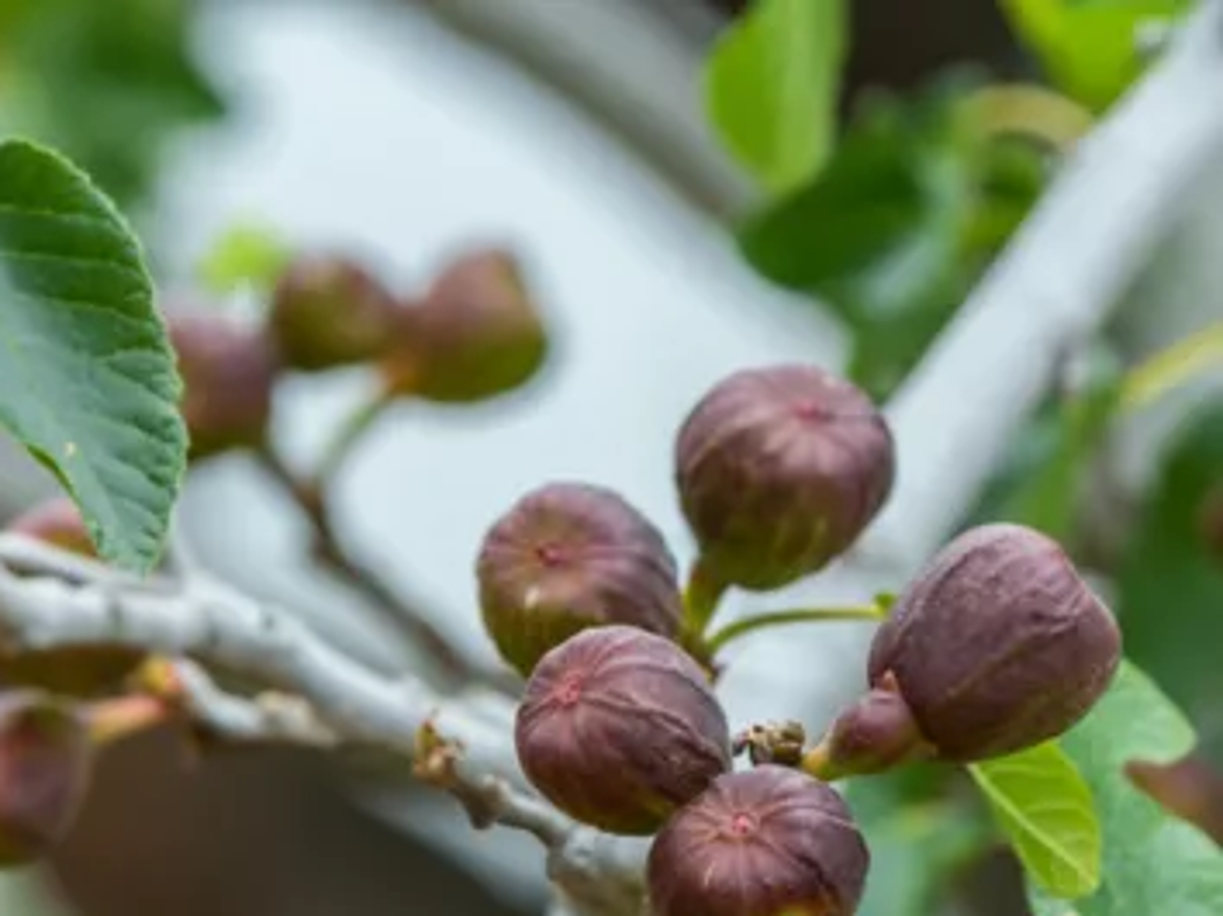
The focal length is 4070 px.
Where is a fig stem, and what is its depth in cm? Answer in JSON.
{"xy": [792, 620], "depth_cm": 76.6}
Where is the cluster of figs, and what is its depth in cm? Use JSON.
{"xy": [789, 810], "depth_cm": 64.7}
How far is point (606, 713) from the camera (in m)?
0.66
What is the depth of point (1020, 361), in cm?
92.3
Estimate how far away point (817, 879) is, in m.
0.64
